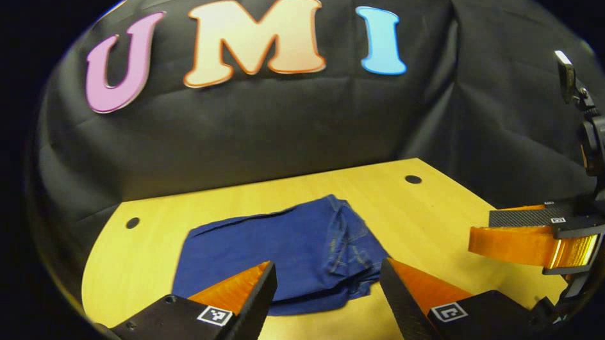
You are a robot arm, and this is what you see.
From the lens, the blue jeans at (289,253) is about 30.4 centimeters away.
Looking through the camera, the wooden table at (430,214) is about 40.2 centimeters away.
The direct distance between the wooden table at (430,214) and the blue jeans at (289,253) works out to 33.8 centimeters.
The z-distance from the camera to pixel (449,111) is 57.6 centimeters.
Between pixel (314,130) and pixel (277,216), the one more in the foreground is pixel (277,216).
